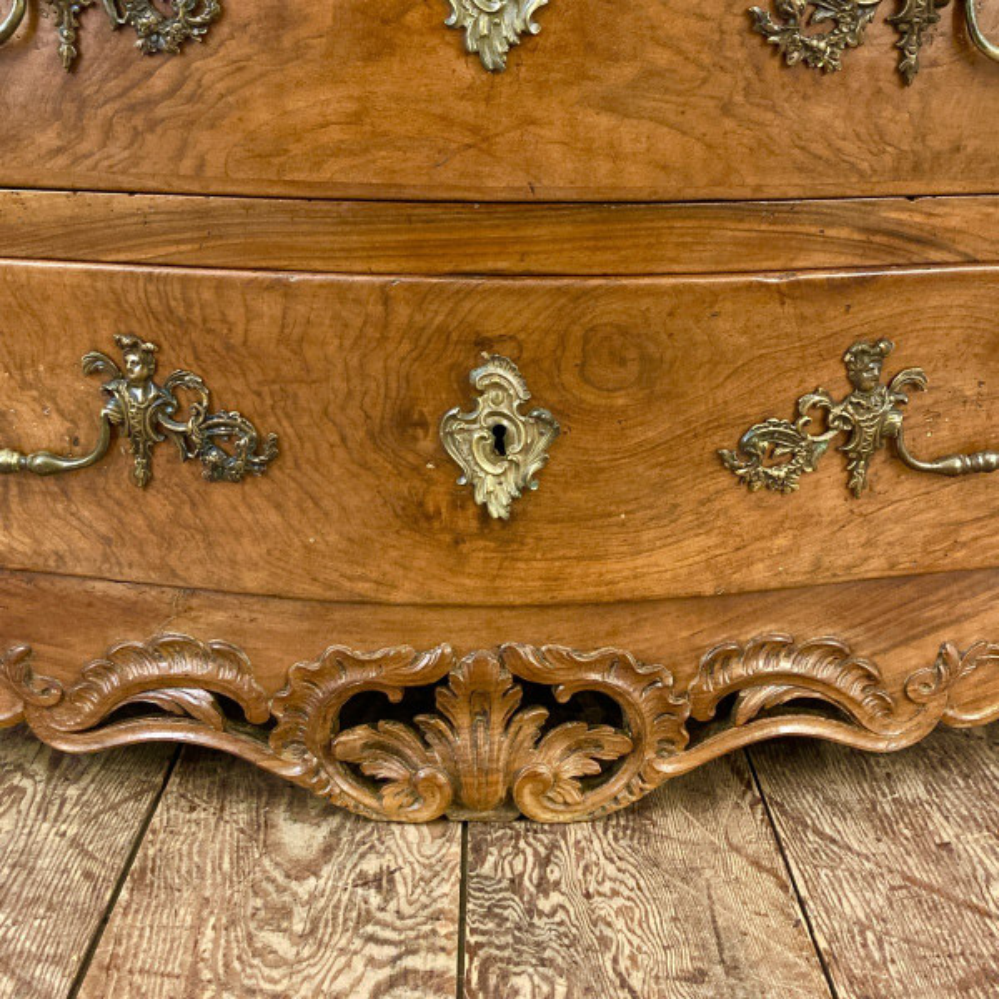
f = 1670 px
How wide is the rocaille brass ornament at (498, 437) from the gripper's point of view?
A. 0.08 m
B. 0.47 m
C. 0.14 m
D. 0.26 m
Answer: A
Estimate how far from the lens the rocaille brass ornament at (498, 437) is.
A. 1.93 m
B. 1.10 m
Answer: B
